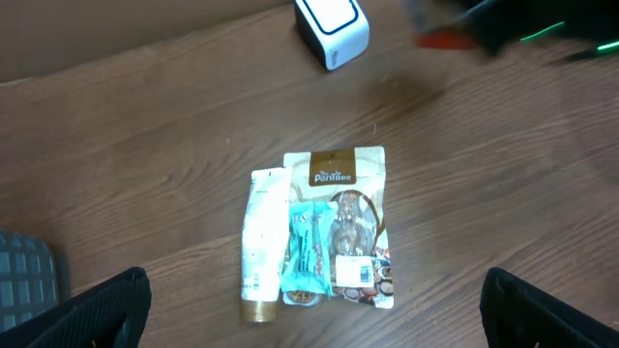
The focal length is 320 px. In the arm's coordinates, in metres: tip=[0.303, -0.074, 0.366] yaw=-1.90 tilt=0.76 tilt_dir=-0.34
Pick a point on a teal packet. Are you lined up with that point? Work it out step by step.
Teal packet: pixel (306, 276)
Going straight down, the gripper lands at: (305, 276)
Gap right in the image: about 0.001 m
Gap up in the image: about 0.000 m
Image right, in the arm's axes = (cos(yaw), sin(yaw)) = (cos(-1.90), sin(-1.90)) = (-0.323, -0.946)
Image up, in the arm's axes = (-sin(yaw), cos(yaw)) = (0.946, -0.323)
Move = gap right * image right + gap up * image up = 0.001 * (-0.323, -0.946) + 0.000 * (0.946, -0.323) = (0.000, -0.001) m
Target = tip + move = (0.303, -0.074) + (0.000, -0.001) = (0.303, -0.075) m
Distance to move = sqrt(0.000^2 + (-0.001)^2) = 0.001 m
Lined up (within 0.02 m)? 0.001 < 0.02, so yes
